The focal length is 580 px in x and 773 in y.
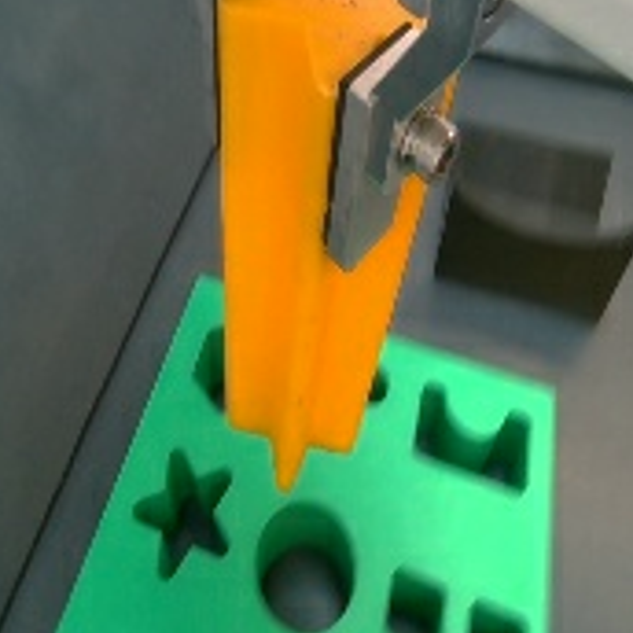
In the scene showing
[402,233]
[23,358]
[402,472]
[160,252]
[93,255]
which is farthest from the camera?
[160,252]

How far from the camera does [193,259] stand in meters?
0.46

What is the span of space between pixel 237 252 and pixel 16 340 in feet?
0.85

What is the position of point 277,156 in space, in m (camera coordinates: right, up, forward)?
(-0.009, 0.029, 0.139)

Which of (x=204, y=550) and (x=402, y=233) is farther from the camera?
(x=204, y=550)

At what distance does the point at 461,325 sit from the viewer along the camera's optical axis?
17.27 inches

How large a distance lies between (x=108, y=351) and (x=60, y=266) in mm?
56

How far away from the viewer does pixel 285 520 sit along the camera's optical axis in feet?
1.07

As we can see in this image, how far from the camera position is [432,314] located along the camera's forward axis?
0.44 m

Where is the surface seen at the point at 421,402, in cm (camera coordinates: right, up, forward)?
(6.3, -3.9, 36.3)

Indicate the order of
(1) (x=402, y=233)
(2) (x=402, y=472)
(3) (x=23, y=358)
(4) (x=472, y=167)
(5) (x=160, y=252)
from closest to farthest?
(1) (x=402, y=233) → (2) (x=402, y=472) → (3) (x=23, y=358) → (5) (x=160, y=252) → (4) (x=472, y=167)

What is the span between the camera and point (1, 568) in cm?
33.0

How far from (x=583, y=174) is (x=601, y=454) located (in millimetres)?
175

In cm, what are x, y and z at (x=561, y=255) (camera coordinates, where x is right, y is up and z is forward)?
(16.7, 3.2, 41.2)

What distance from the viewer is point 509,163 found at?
1.596ft

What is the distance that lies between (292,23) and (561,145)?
0.41 meters

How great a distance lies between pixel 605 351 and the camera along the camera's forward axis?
43.2 centimetres

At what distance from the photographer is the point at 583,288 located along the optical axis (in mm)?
426

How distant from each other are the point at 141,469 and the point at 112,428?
0.253 ft

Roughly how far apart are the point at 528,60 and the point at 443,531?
0.40 metres

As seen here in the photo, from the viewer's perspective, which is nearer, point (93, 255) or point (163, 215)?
point (93, 255)

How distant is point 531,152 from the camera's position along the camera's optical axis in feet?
1.58

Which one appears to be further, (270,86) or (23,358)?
(23,358)
